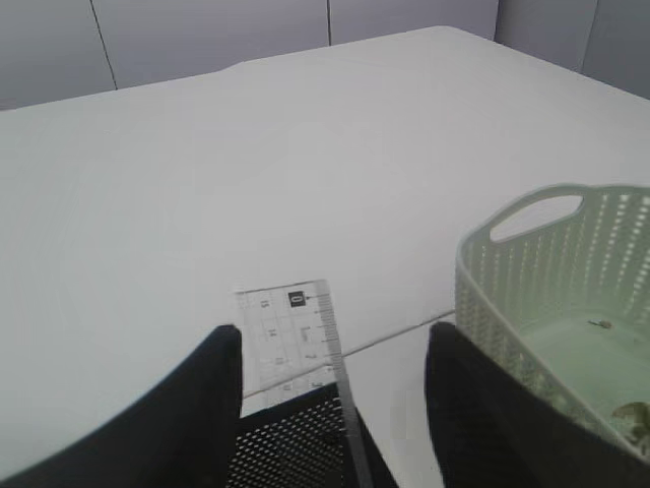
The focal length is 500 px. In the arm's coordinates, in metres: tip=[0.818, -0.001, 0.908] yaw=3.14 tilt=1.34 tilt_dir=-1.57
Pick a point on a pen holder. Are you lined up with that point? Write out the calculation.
Pen holder: at (295, 447)
Going straight down, the gripper lands: below the image
Offset right in the image ≈ -0.015 m
Offset up in the image ≈ 0.022 m
Image right, in the arm's axes = (cos(yaw), sin(yaw)) = (cos(3.14), sin(3.14)) = (-1.000, 0.002)
Image up, in the arm's axes = (-sin(yaw), cos(yaw)) = (-0.002, -1.000)
Move = offset right × image right + offset up × image up = -0.015 × (-1.000, 0.002) + 0.022 × (-0.002, -1.000) = (0.015, -0.022) m
Target = tip + move = (0.818, -0.001) + (0.015, -0.022) = (0.833, -0.023) m
Length of the move = √(0.015² + (-0.022)²) = 0.027 m
Lined up (within 0.02 m)? 0.027 ≥ 0.02, so no
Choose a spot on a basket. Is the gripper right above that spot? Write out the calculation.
Basket: at (548, 276)
Going straight down, the gripper lands: below the image
Offset right in the image ≈ 0.133 m
Offset up in the image ≈ 0.161 m
Image right, in the arm's axes = (cos(yaw), sin(yaw)) = (cos(3.14), sin(3.14)) = (-1.000, 0.002)
Image up, in the arm's axes = (-sin(yaw), cos(yaw)) = (-0.002, -1.000)
Move = offset right × image right + offset up × image up = 0.133 × (-1.000, 0.002) + 0.161 × (-0.002, -1.000) = (-0.133, -0.161) m
Target = tip + move = (0.818, -0.001) + (-0.133, -0.161) = (0.685, -0.162) m
Length of the move = √((-0.133)² + (-0.161)²) = 0.209 m
Lined up (within 0.02 m)? 0.209 ≥ 0.02, so no
